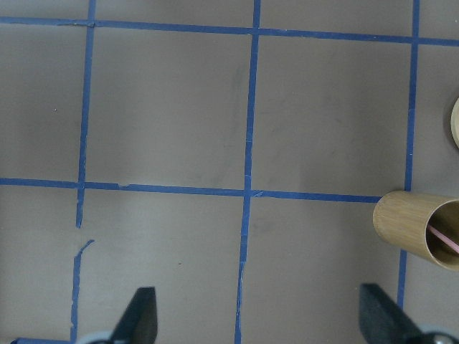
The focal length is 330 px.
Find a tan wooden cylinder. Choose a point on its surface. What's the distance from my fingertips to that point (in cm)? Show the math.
Where the fingertips would meet: at (255, 292), depth ≈ 16.0 cm
Tan wooden cylinder: at (402, 214), depth ≈ 41.4 cm
Ahead = object depth − fingertip depth = 41.4 − 16.0 = 25.4 cm
Right of the fingertips ≈ 20.1 cm
Down from the fingertips ≈ -0.5 cm
Straight-line distance = √(ahead² + right² + down²) = √(25.4² + 20.1² + (-0.5)²) = 32.4 cm
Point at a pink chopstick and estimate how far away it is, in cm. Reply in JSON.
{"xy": [442, 236], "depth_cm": 40.2}
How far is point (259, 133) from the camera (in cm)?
49.0
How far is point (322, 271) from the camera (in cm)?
49.4
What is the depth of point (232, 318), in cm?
49.4
